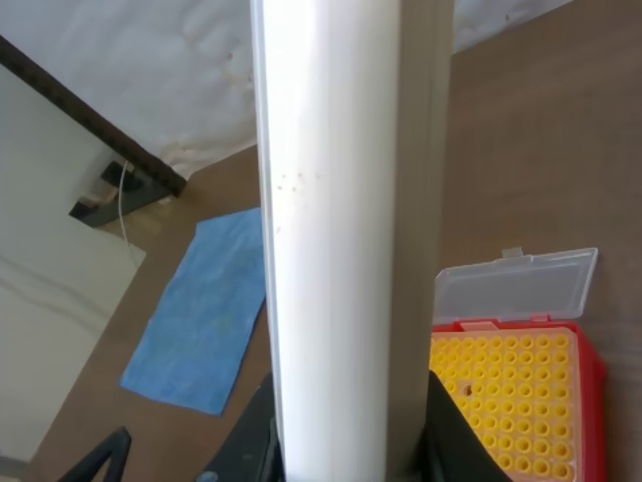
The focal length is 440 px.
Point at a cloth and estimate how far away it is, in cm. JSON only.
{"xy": [181, 372], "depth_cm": 58.9}
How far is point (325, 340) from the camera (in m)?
0.064
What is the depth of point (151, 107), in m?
0.877
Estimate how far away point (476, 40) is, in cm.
55.5
